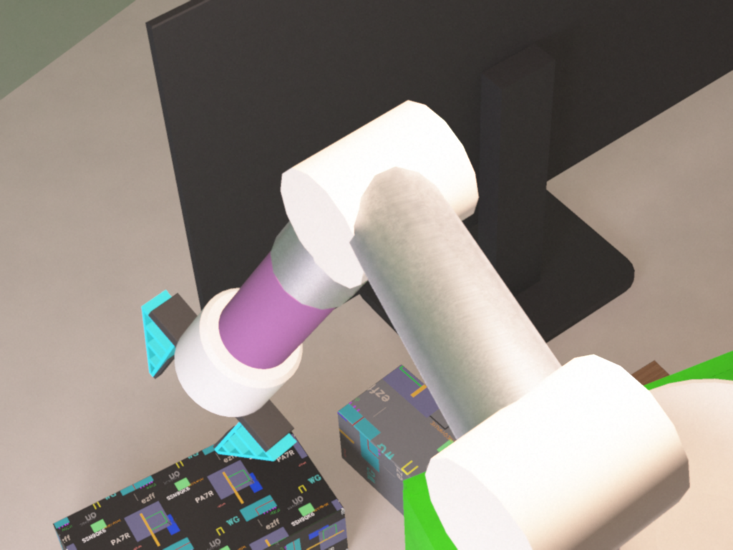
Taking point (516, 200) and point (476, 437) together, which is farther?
point (516, 200)

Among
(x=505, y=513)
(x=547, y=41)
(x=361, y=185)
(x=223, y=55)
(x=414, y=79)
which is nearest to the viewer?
(x=505, y=513)

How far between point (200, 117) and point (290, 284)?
0.34 meters

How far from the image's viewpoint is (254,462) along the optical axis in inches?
48.76

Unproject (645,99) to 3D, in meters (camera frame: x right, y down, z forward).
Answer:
(0.252, -0.158, 1.395)

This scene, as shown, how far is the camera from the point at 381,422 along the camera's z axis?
4.116ft

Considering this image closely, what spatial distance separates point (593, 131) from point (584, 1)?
16.3 cm

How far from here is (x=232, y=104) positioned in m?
1.06

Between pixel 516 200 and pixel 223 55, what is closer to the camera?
pixel 223 55

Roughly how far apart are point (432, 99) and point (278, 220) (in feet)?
0.50

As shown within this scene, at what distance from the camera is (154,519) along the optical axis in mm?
1207

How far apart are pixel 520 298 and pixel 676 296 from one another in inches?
5.71

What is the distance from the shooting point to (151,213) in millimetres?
1513

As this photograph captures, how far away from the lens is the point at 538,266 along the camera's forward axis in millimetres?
1405

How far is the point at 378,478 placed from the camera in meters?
1.27

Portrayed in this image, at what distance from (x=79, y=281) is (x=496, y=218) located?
0.41 meters

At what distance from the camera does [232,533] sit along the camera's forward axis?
3.926ft

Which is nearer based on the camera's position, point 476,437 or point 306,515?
point 476,437

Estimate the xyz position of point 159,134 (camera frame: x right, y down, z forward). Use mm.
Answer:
(-213, -145, 1584)

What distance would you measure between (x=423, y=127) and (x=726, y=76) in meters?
0.99

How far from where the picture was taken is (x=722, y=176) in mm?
1513

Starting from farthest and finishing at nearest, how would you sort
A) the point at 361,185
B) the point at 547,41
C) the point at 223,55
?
the point at 547,41, the point at 223,55, the point at 361,185

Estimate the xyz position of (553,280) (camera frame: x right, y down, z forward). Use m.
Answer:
(0.173, 0.005, 1.423)
